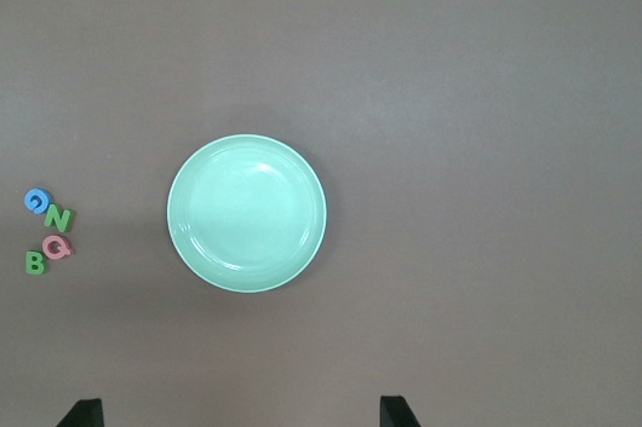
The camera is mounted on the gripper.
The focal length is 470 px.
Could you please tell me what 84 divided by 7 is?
12
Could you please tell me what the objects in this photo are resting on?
A plain grey-brown surface
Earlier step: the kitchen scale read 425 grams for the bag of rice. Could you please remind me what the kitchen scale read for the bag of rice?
The kitchen scale read 425 grams.
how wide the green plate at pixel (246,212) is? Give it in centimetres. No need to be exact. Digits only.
20
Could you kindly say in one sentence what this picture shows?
The picture shows an empty mint-green plate and four small coloured letters on a grey-brown surface, with dark gripper tips at the bottom edge.
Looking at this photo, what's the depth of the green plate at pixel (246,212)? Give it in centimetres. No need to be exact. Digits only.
61
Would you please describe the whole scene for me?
An empty, round mint-green plate sits left of centre on a plain grey-brown surface. To its left is a small group of colourful letters: one blue, one pink and two green. Two dark gripper fingertips show at the bottom edge, and the right side of the surface is empty.
